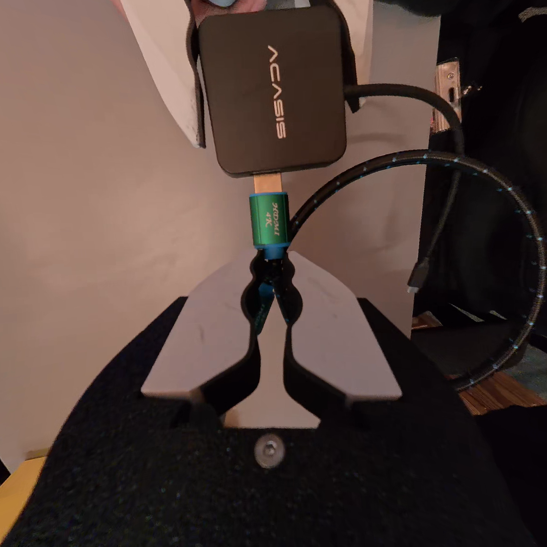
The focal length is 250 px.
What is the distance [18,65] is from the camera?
0.214 m

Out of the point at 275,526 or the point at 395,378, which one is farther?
the point at 395,378

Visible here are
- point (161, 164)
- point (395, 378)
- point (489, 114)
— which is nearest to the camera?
point (395, 378)

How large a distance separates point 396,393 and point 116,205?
28.9 centimetres

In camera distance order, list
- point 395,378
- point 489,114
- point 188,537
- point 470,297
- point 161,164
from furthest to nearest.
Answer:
point 470,297 > point 489,114 > point 161,164 > point 395,378 > point 188,537

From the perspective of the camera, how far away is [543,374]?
1.392m

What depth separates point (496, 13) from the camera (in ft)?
0.795

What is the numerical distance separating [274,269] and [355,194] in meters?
0.197

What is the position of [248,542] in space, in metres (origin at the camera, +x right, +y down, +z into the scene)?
(-0.004, 0.041, 0.038)

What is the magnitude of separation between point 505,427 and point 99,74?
0.560 m

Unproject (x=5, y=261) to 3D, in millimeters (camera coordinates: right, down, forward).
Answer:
(-276, -12, 262)

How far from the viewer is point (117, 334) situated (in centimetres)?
30.3

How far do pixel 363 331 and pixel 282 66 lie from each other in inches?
4.45

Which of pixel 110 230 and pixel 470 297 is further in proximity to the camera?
pixel 470 297

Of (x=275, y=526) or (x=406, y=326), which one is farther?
(x=406, y=326)

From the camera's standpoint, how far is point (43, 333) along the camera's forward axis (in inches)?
11.47

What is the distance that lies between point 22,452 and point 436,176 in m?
0.667

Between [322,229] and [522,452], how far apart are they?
0.323 meters

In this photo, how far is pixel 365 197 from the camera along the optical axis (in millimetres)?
287

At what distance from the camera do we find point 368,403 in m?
0.061

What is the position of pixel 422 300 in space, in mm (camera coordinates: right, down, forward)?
(254, 46, 435)

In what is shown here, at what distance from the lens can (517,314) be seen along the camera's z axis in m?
0.360

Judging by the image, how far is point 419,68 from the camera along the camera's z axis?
0.826 feet
